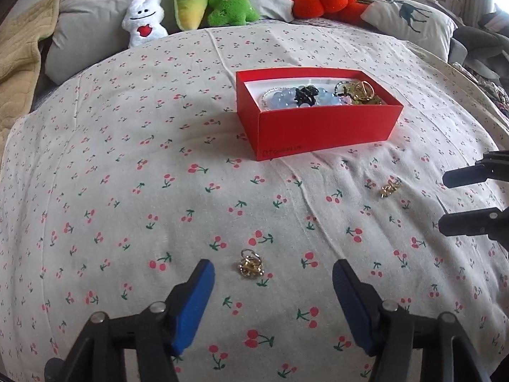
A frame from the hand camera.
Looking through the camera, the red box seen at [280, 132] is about 18.8 cm away.
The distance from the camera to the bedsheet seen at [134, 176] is 18.4 cm.
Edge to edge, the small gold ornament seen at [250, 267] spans 1.7 cm.
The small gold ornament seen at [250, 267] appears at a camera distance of 15.1 cm.
